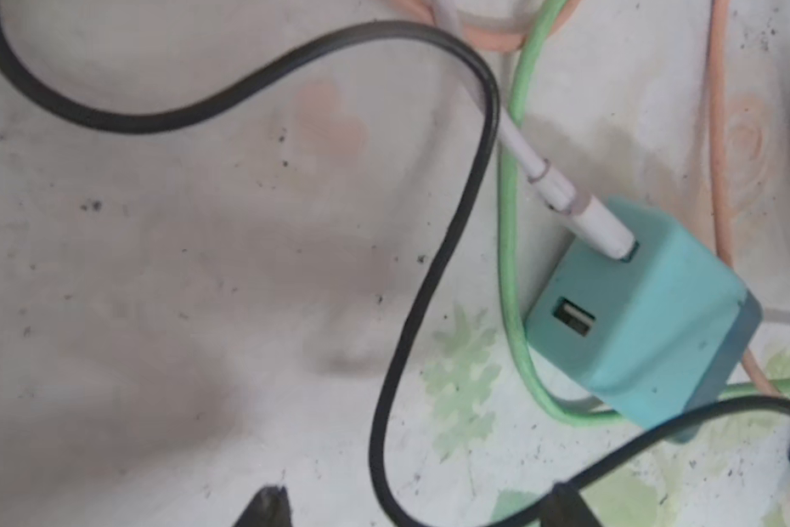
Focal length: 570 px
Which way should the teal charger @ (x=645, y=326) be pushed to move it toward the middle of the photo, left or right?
left
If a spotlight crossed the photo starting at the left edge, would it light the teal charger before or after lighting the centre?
after
